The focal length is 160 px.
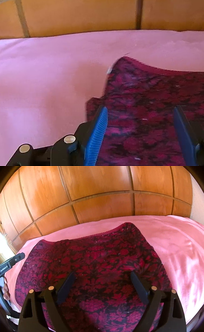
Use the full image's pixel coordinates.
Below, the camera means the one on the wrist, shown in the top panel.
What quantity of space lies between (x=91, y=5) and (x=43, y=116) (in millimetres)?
348

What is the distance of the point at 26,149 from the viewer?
7.8 centimetres

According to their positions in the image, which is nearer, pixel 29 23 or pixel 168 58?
pixel 168 58

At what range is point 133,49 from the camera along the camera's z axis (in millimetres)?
358

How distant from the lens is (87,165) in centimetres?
7.6

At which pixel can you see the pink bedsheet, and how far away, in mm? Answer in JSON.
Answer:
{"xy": [11, 83], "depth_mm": 301}

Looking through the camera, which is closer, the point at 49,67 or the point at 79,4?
the point at 49,67

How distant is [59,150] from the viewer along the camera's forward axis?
0.077 metres

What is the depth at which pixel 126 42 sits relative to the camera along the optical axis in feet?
1.282

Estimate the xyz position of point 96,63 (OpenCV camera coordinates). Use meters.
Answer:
(-0.013, -0.041, 0.331)

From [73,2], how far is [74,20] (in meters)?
0.062

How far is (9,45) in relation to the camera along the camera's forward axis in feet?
1.429

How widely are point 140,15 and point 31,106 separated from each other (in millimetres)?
395

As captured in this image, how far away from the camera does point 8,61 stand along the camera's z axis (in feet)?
1.207

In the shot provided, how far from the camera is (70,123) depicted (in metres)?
0.230

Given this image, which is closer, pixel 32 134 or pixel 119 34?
pixel 32 134

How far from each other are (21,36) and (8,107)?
0.353m

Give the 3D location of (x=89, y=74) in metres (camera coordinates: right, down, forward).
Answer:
(-0.026, -0.017, 0.308)
